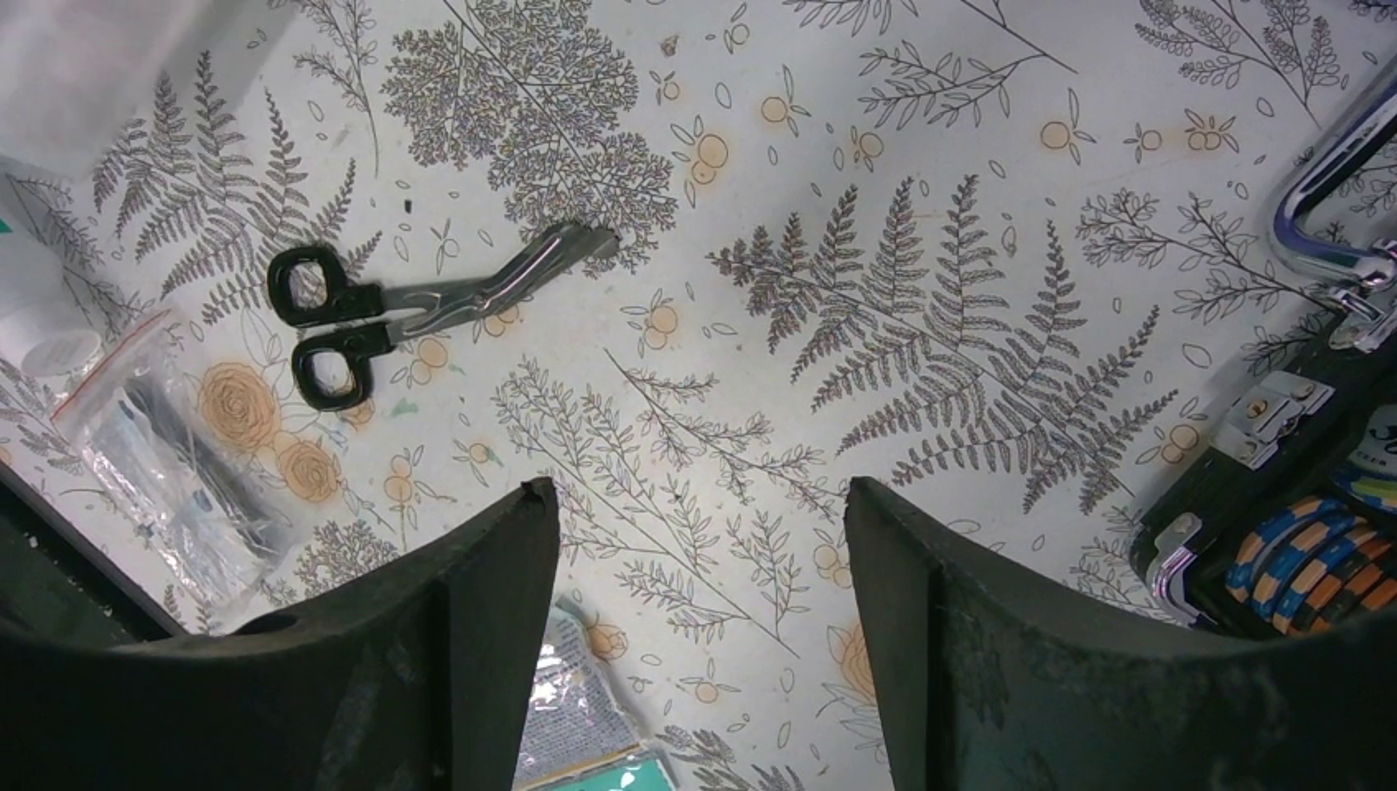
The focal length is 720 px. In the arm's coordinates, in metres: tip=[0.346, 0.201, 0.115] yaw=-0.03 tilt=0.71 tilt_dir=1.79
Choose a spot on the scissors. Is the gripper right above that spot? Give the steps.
Scissors: at (453, 304)
Where the gripper would land: (767, 396)
Error right in the picture ≈ -0.117 m
Error up in the picture ≈ 0.033 m
Picture right, in the arm's axes = (cos(yaw), sin(yaw)) = (cos(-0.03), sin(-0.03)) = (1.000, -0.030)
Picture up, in the arm's axes = (-sin(yaw), cos(yaw)) = (0.030, 1.000)
Move = error right · picture right + error up · picture up = -0.117 · (1.000, -0.030) + 0.033 · (0.030, 1.000) = (-0.116, 0.037) m
New position = tip + move = (0.346, 0.201) + (-0.116, 0.037) = (0.230, 0.238) m
Length of the move = √((-0.116)² + 0.037²) = 0.122 m
Lined up (within 0.02 m)? 0.122 ≥ 0.02, so no
